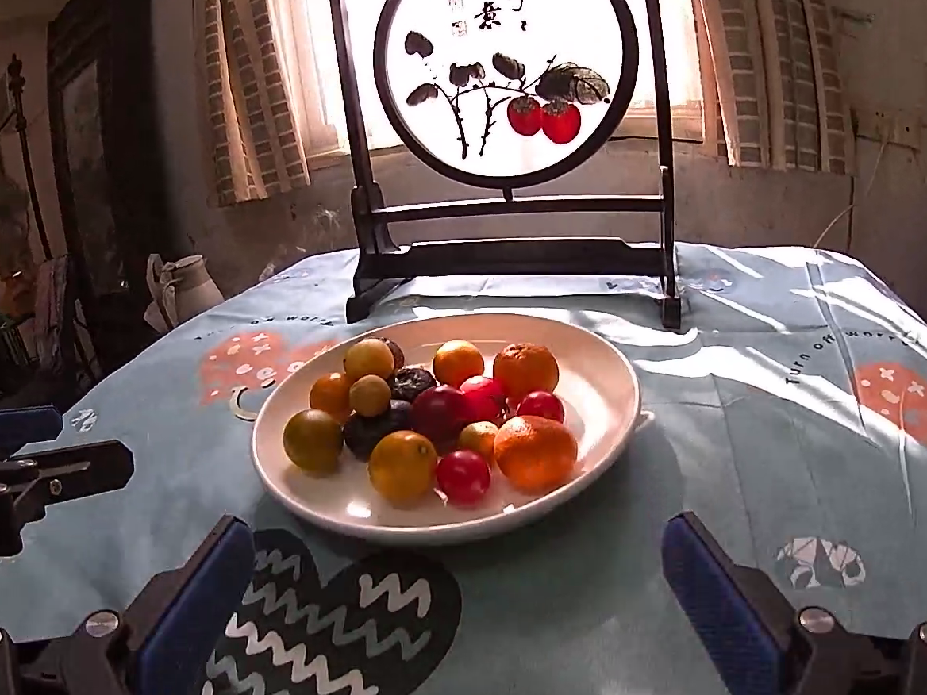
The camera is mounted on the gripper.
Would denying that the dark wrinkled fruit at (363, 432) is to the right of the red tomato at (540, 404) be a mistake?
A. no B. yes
A
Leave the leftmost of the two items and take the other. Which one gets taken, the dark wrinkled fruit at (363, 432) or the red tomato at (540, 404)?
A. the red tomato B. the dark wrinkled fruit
A
